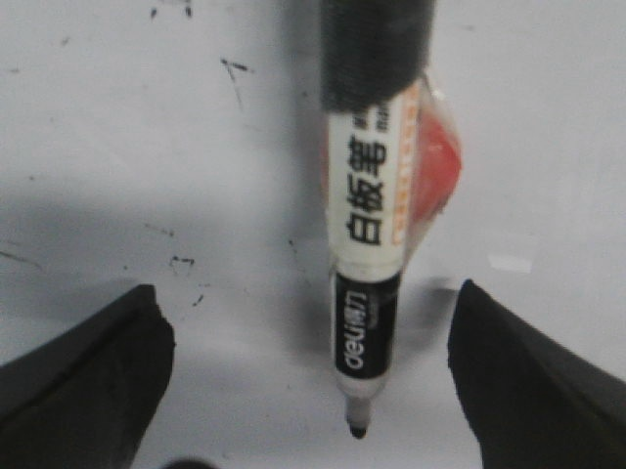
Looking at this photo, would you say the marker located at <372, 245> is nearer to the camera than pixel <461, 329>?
Yes.

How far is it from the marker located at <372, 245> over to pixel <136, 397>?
Roughly 5.5 centimetres.

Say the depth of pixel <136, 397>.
Roughly 9.6 centimetres.

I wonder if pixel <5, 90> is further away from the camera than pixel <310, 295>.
No.

